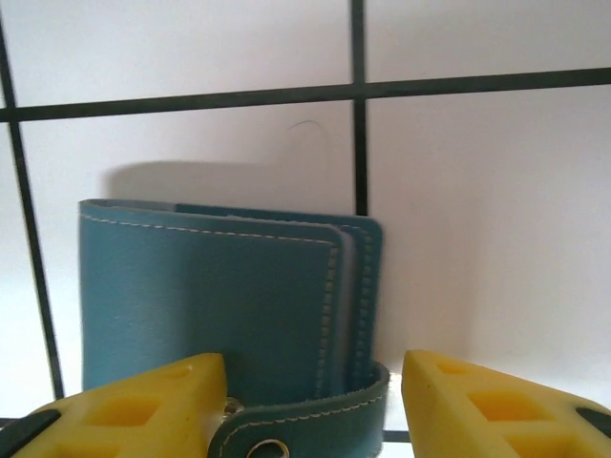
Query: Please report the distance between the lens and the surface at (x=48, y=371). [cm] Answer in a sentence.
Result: Measured from the camera, the surface at (x=48, y=371) is 12.2 cm away.
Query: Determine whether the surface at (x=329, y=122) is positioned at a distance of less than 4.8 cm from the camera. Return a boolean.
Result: False
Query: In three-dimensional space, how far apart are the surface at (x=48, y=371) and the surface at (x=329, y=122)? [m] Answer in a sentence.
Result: The actual distance between the surface at (x=48, y=371) and the surface at (x=329, y=122) is close to 0.120 m.
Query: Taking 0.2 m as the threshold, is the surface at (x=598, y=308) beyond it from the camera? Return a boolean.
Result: False
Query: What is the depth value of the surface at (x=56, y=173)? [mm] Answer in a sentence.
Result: From where the picture was taken, the surface at (x=56, y=173) is about 110 mm away.
